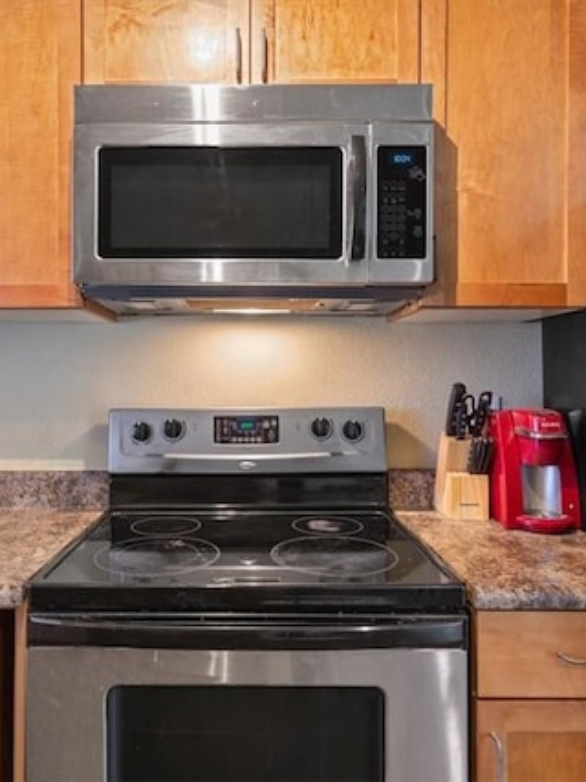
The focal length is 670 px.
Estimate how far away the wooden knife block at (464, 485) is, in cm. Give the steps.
Edges: (462, 439), (461, 520)
Actual size: about 20.0 cm
Size in the image = sqrt((462 - 461)^2 + (520 - 439)^2) = 81 px
Distance = focal length * actual size / size in the image = 670 * 20.0 / 81 = 165.4 cm
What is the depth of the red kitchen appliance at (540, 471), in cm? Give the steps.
Edges: (535, 408), (535, 532)
Actual size: about 28.9 cm
Size in the image = 532 - 408 = 124 px
Distance = focal length * actual size / size in the image = 670 * 28.9 / 124 = 156.2 cm
